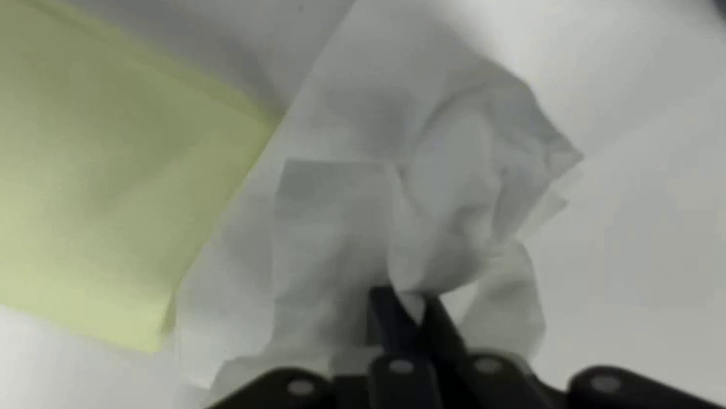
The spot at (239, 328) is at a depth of 6.6 inches.
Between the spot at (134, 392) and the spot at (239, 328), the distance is 2.9 inches.
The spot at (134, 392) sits 8.6 inches from the camera.
